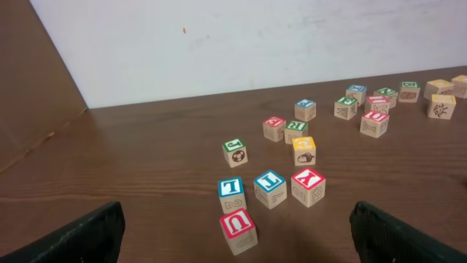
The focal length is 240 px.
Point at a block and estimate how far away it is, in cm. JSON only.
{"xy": [309, 181], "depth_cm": 28.0}
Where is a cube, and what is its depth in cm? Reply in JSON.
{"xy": [270, 185], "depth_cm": 28.6}
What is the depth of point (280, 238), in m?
0.258
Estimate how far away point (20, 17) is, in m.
0.532
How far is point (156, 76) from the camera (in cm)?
62.4
